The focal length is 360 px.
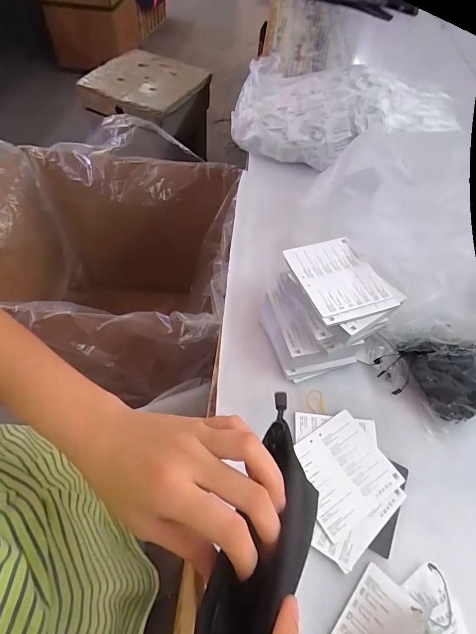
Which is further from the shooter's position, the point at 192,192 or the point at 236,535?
the point at 192,192

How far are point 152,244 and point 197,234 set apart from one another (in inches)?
5.11

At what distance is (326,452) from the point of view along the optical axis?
379mm

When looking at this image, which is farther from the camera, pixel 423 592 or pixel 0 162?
pixel 0 162

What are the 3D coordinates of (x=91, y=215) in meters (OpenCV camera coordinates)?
(-0.388, -0.269, 0.956)

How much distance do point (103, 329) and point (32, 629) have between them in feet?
1.600

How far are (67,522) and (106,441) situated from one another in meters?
0.123

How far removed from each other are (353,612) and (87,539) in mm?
234

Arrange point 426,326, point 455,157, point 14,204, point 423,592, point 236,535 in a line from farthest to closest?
point 14,204
point 426,326
point 455,157
point 423,592
point 236,535

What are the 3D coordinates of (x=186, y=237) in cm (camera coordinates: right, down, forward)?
(-14.2, -22.0, 99.6)

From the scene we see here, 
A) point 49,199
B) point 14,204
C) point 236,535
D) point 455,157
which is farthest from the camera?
point 49,199

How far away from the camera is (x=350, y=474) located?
0.368 metres

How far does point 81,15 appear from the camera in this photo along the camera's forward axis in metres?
2.089

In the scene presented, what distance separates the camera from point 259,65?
792mm

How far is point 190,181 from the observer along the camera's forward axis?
0.954m

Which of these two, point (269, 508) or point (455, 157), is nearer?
point (269, 508)

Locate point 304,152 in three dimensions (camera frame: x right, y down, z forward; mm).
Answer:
(120, -295, 646)

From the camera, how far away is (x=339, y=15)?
1160 mm

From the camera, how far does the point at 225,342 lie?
1.546 ft

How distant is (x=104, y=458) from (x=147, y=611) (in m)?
0.201

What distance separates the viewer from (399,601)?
12.31 inches

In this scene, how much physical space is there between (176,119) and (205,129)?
0.620m

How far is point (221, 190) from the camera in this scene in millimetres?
945
